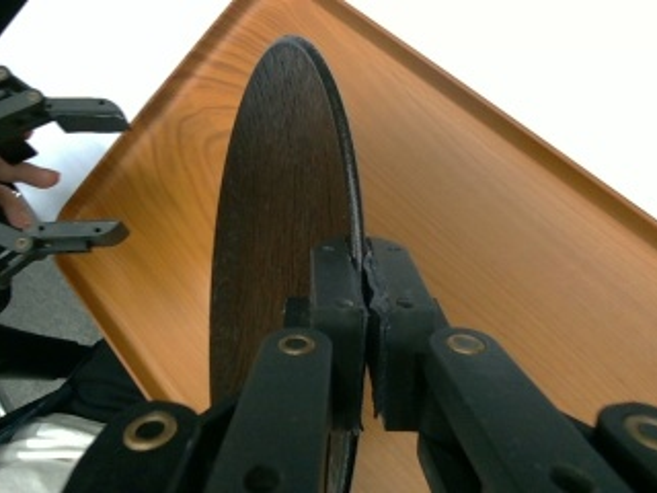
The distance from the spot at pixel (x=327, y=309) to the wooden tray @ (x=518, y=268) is 18.1 centimetres.
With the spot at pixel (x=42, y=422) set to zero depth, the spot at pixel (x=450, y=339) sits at -31.5 centimetres.
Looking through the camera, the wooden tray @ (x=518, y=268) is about 23.2 centimetres away.
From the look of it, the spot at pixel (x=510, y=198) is 23.8 centimetres from the camera.
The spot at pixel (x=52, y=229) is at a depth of 22.0 centimetres.
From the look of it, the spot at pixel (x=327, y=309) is 8.0 centimetres from the camera.
